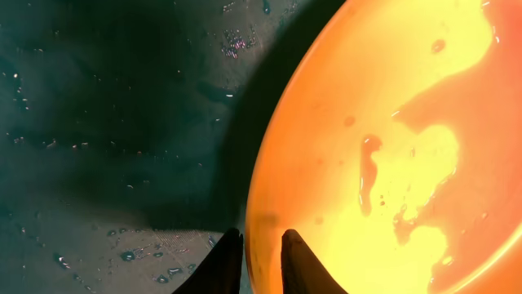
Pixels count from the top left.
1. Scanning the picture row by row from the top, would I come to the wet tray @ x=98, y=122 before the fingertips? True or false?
True.
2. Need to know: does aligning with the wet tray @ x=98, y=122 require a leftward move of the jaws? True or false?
True.
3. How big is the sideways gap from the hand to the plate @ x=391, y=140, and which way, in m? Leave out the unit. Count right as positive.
+0.06
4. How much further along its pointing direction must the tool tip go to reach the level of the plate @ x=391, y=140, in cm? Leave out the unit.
3
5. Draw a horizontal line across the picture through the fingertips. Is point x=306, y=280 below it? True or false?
True.
